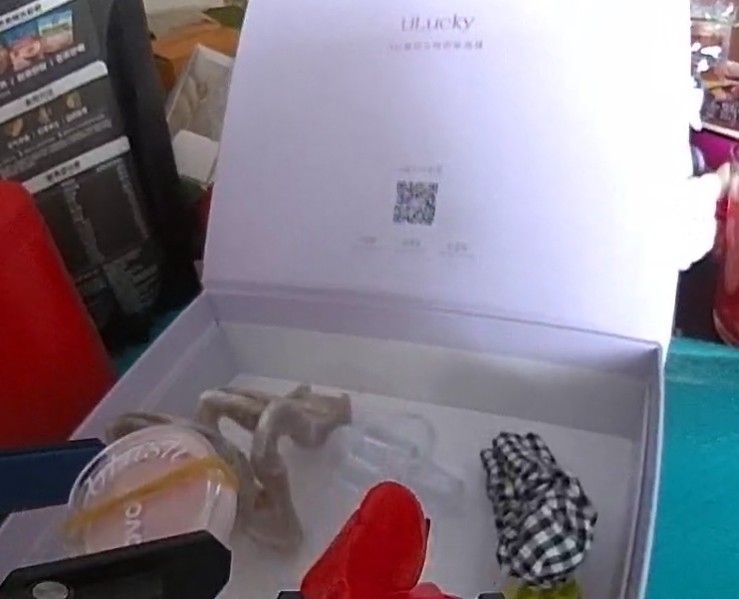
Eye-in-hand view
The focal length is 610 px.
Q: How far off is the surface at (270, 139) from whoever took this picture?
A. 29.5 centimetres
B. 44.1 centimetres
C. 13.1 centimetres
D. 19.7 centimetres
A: A. 29.5 centimetres
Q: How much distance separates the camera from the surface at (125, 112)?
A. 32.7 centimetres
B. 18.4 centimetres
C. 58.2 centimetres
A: A. 32.7 centimetres
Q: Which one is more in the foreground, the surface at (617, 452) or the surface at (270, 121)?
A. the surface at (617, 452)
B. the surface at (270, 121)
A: A. the surface at (617, 452)
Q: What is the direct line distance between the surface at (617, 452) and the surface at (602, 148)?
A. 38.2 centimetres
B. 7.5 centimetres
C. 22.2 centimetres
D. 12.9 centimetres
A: D. 12.9 centimetres
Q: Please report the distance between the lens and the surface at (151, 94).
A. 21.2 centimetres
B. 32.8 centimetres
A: B. 32.8 centimetres
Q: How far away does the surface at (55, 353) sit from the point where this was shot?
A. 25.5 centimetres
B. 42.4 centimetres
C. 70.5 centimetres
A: A. 25.5 centimetres
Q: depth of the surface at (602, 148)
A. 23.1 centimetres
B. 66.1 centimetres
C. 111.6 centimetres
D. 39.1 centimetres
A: A. 23.1 centimetres
